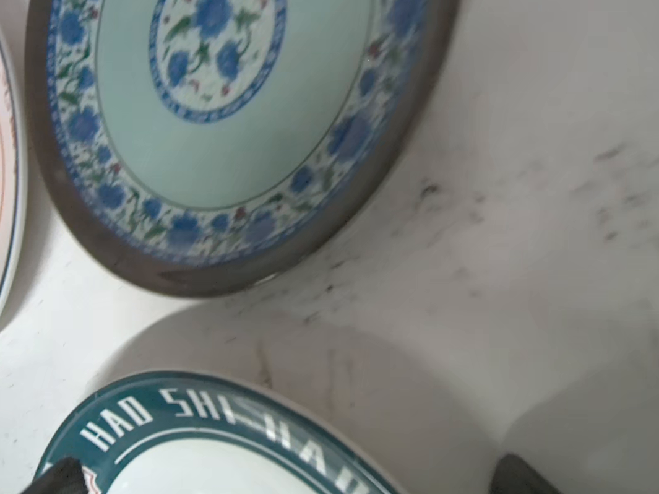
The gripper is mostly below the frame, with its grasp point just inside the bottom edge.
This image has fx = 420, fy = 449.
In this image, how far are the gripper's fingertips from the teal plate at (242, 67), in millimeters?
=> 107
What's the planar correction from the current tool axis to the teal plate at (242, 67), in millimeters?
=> left by 13, then up by 74
